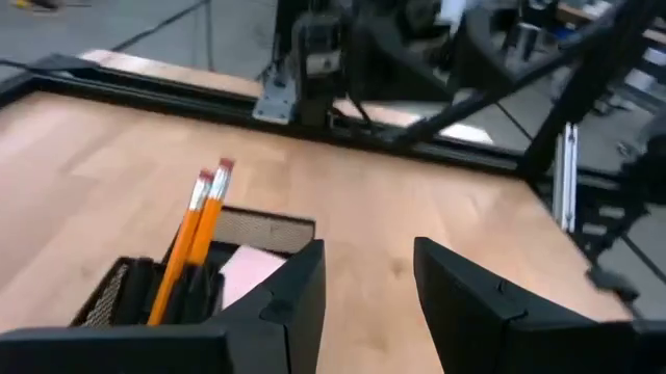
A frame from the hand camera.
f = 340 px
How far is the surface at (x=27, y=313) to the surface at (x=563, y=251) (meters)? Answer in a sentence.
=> The estimated distance from the surface at (x=563, y=251) to the surface at (x=27, y=313) is 0.524 meters.
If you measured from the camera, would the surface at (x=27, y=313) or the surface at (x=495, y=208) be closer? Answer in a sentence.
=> Comparing the surface at (x=27, y=313) with the surface at (x=495, y=208), the nearer to the camera is the surface at (x=27, y=313).
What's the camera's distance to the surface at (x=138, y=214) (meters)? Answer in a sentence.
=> The surface at (x=138, y=214) appears at a camera distance of 0.313 meters.
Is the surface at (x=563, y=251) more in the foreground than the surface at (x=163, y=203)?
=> no
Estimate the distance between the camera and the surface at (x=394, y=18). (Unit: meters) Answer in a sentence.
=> The range from the camera to the surface at (x=394, y=18) is 0.231 meters.
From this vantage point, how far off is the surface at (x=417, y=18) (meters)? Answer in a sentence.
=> From the look of it, the surface at (x=417, y=18) is 0.247 meters from the camera.
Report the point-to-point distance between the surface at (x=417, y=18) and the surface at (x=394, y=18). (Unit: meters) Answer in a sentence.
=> The vector from the surface at (x=417, y=18) to the surface at (x=394, y=18) has a length of 0.027 meters.
